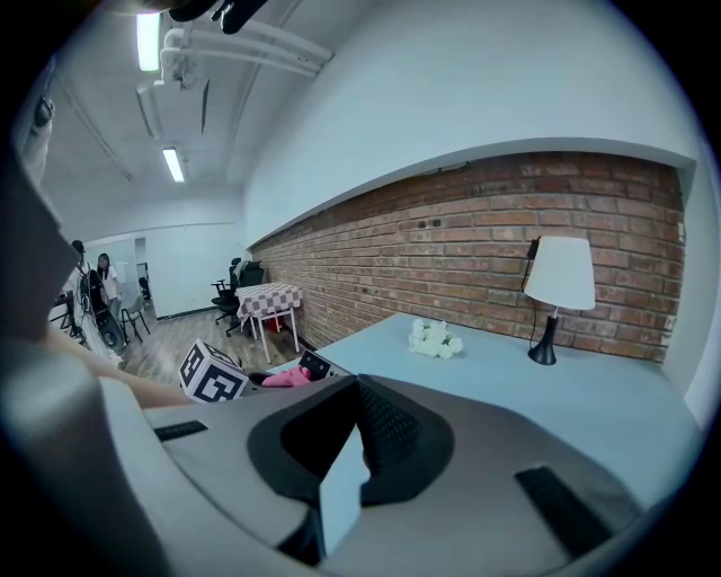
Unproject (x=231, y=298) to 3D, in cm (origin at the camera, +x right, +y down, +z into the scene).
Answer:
(-212.9, 19.3, 239.0)

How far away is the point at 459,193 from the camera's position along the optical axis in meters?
0.554

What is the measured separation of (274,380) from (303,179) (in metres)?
1.305

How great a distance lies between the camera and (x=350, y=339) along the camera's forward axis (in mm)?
610

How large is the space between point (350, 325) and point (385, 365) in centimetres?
73.4

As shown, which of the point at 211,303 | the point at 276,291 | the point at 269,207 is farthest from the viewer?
the point at 211,303

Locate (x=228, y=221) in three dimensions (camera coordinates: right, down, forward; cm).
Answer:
(-296.0, -144.8, 307.3)

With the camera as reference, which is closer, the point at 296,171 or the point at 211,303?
the point at 296,171

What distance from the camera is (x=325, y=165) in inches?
35.47

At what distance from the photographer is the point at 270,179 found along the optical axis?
1.634m

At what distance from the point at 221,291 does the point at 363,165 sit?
118.80 inches

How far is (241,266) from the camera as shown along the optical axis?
2721 mm

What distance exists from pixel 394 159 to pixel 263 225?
6.749 feet

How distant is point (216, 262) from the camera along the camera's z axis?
3.042 m

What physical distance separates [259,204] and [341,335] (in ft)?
7.078

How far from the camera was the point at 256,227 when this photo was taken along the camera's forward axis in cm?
233.4

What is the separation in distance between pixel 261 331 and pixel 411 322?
1375 millimetres

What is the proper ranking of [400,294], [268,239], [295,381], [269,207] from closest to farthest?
[295,381] → [400,294] → [269,207] → [268,239]

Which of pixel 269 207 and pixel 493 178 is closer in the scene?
pixel 493 178

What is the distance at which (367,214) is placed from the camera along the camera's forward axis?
2.946ft

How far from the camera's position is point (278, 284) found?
6.217 feet

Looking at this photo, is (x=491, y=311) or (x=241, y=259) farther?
(x=241, y=259)

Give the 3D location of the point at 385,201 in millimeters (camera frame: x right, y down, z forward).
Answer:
(125, -431, 799)
